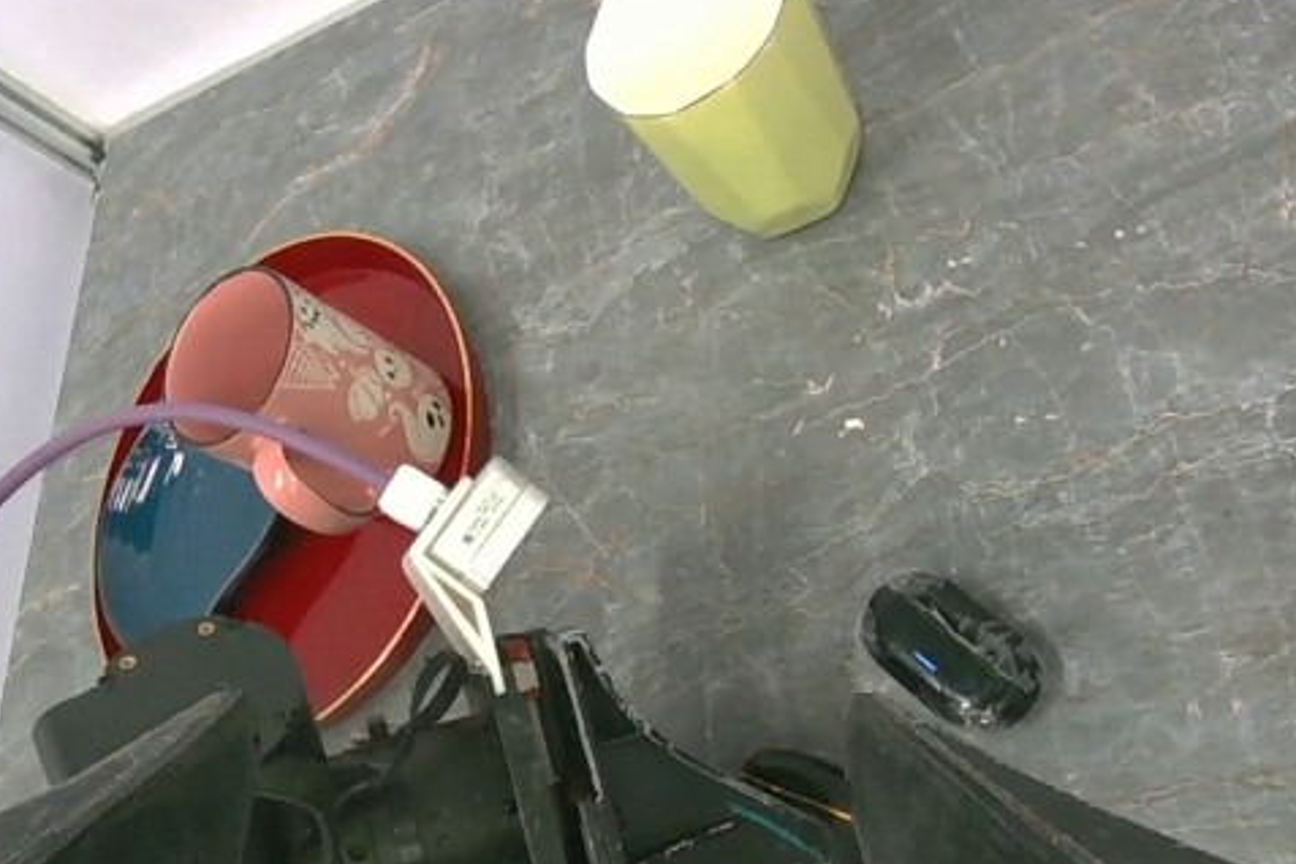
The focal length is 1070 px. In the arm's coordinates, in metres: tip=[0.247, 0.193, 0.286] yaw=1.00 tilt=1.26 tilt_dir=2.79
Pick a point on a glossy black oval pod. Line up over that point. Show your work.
Glossy black oval pod: at (933, 637)
Spot straight below the gripper: (1001, 839)
Offset right in the picture: about -0.008 m
Offset up in the picture: about 0.068 m
Picture right, in the arm's axes = (cos(yaw), sin(yaw)) = (cos(1.00), sin(1.00)) = (0.540, 0.841)
Picture up, in the arm's axes = (-sin(yaw), cos(yaw)) = (-0.841, 0.540)
Move = offset right * picture right + offset up * picture up = -0.008 * (0.540, 0.841) + 0.068 * (-0.841, 0.540) = (-0.062, 0.030) m
Target = tip + move = (0.247, 0.193) + (-0.062, 0.030) = (0.185, 0.223) m
Length of the move = sqrt((-0.062)^2 + 0.030^2) = 0.069 m
Already lined up (within 0.02 m)? 0.069 >= 0.02, so no
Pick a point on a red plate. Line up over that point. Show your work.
Red plate: at (335, 593)
Spot straight below the gripper: (1001, 839)
Offset right in the picture: about -0.318 m
Offset up in the picture: about 0.144 m
Picture right, in the arm's axes = (cos(yaw), sin(yaw)) = (cos(1.00), sin(1.00)) = (0.540, 0.841)
Picture up, in the arm's axes = (-sin(yaw), cos(yaw)) = (-0.841, 0.540)
Move = offset right * picture right + offset up * picture up = -0.318 * (0.540, 0.841) + 0.144 * (-0.841, 0.540) = (-0.293, -0.190) m
Target = tip + move = (0.247, 0.193) + (-0.293, -0.190) = (-0.046, 0.003) m
Length of the move = sqrt((-0.293)^2 + (-0.190)^2) = 0.349 m
Already lined up (within 0.02 m)? 0.349 >= 0.02, so no
